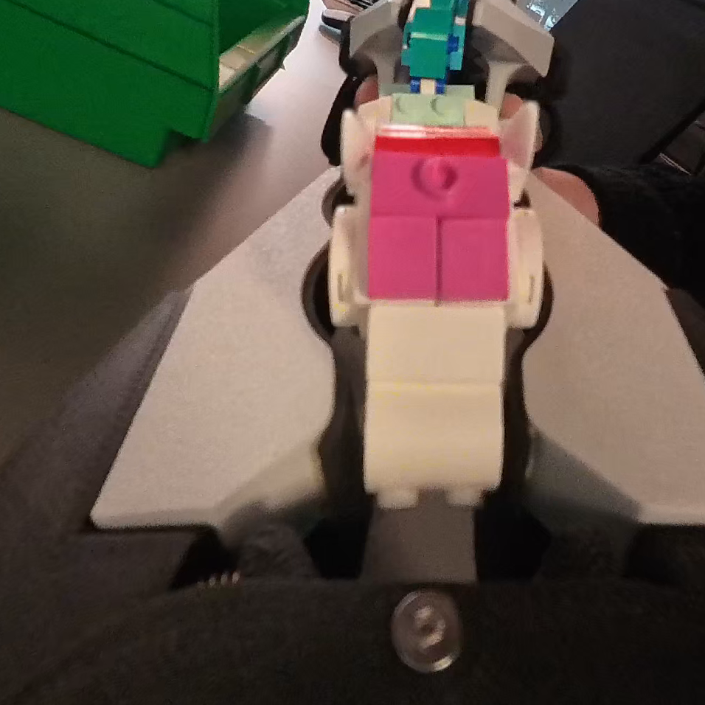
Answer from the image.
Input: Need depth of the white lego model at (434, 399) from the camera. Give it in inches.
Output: 2.9 inches.
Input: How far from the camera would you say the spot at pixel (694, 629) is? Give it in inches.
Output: 2.1 inches.
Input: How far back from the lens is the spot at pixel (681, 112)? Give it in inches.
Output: 25.4 inches.
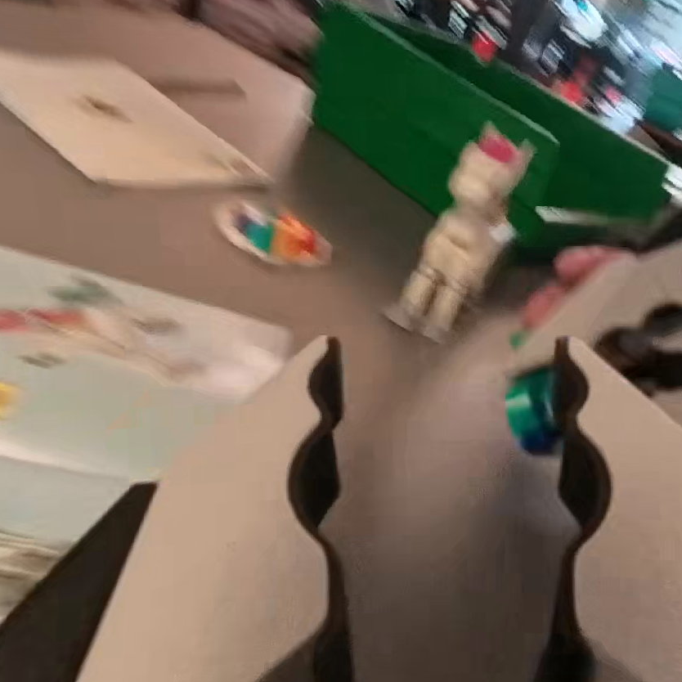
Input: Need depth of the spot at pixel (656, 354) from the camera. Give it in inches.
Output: 9.6 inches.
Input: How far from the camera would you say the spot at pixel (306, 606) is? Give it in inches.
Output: 2.9 inches.
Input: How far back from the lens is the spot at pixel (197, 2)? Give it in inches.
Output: 141.9 inches.
